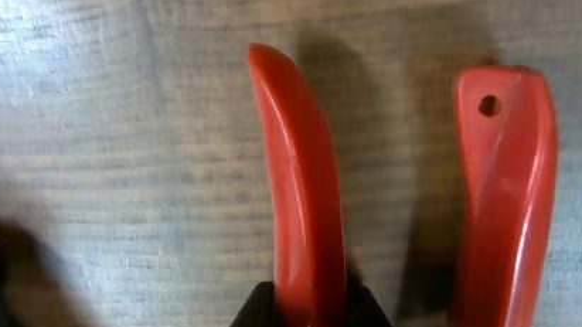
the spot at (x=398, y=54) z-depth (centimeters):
8
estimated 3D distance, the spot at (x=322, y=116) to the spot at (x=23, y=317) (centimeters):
9
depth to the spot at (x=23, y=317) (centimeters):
11
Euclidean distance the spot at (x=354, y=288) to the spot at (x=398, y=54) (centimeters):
5
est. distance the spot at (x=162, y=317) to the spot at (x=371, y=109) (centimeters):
7
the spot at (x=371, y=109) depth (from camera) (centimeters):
8
